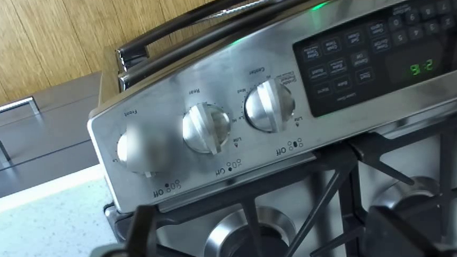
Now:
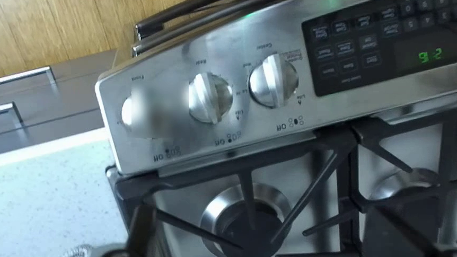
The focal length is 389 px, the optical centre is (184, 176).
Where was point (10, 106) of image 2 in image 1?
out of view
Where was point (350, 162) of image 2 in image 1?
[351, 180]
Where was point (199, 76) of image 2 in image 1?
[194, 106]
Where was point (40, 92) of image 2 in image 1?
[24, 125]
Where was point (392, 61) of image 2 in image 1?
[385, 76]
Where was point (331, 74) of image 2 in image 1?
[325, 93]
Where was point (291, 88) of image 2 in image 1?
[289, 110]
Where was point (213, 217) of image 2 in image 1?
[216, 245]
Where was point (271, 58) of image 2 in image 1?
[266, 82]
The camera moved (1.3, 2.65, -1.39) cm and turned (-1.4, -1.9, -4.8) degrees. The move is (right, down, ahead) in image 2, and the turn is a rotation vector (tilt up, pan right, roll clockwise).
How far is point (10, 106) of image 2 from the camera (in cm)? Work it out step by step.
Match in image 1: out of view, so can't triangulate
Depth ≈ 65.6 cm
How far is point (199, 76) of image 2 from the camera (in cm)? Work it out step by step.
Match in image 1: (194, 106)
Lens distortion: small
With the camera's turn undone = (194, 106) rotated by (1.4, 1.9, 4.8) degrees = (213, 98)
Shift in y = 98 − 76 = 22 px
Pixels from centre = 98 − 176 = -78 px
Depth = (focal length × move down − pixels from centre × move ahead) / shift = (389 × 2.65 − (-78) × (-1.39)) / 22 = (1030.85 − 108.42) / 22 = 922.43 / 22 = 41.9 cm
